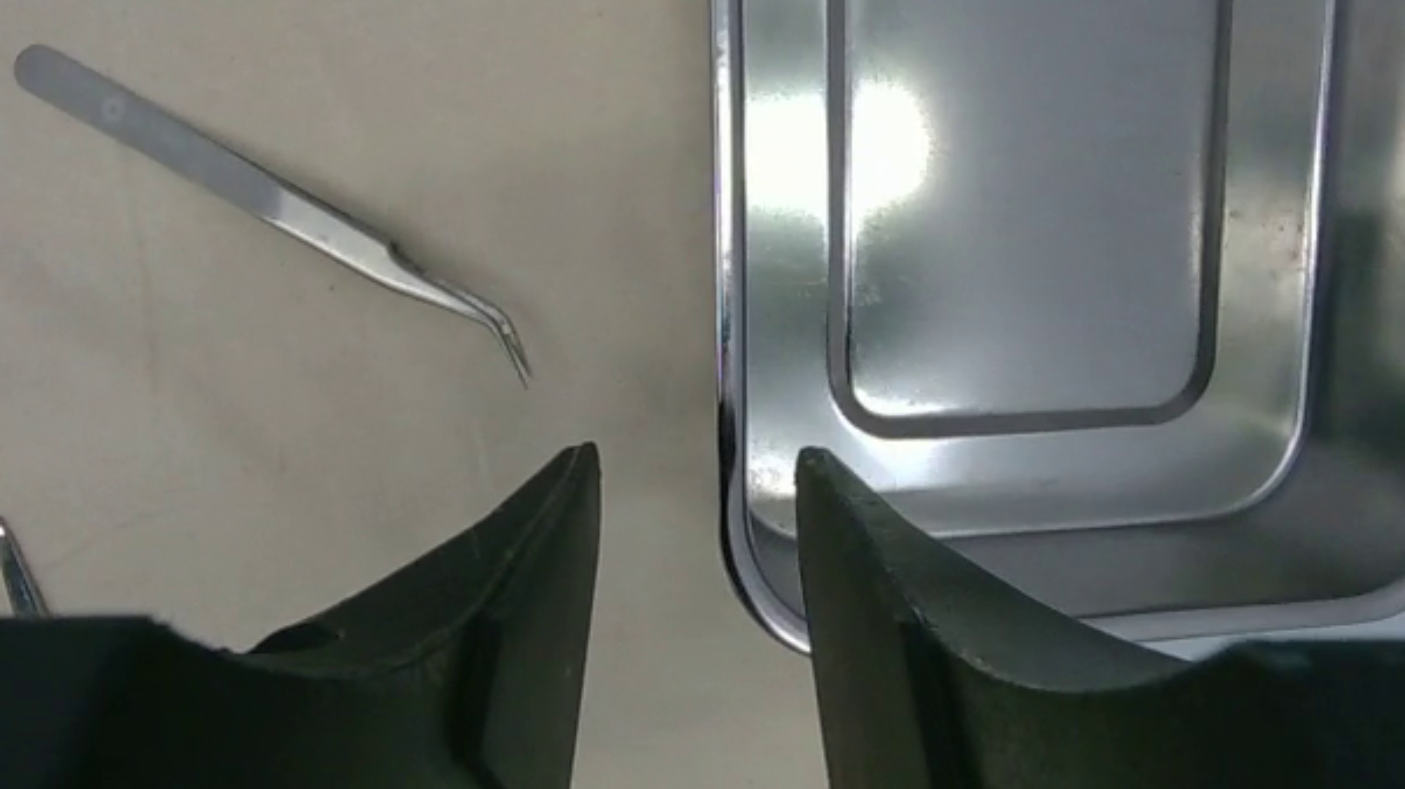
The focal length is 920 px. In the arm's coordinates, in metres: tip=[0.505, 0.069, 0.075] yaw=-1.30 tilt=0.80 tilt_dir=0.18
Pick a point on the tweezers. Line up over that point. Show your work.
Tweezers: at (61, 80)
Where the gripper would land: (675, 416)
Offset right in the picture: about -0.124 m
Offset up in the picture: about 0.070 m
Picture right, in the arm's axes = (cos(yaw), sin(yaw)) = (cos(-1.30), sin(-1.30)) = (0.267, -0.964)
Picture up, in the arm's axes = (-sin(yaw), cos(yaw)) = (0.964, 0.267)
Move = offset right * picture right + offset up * picture up = -0.124 * (0.267, -0.964) + 0.070 * (0.964, 0.267) = (0.034, 0.138) m
New position = tip + move = (0.505, 0.069) + (0.034, 0.138) = (0.539, 0.207) m
Length of the move = sqrt(0.034^2 + 0.138^2) = 0.142 m
Lined up to begin with (within 0.02 m)? 0.142 >= 0.02, so no
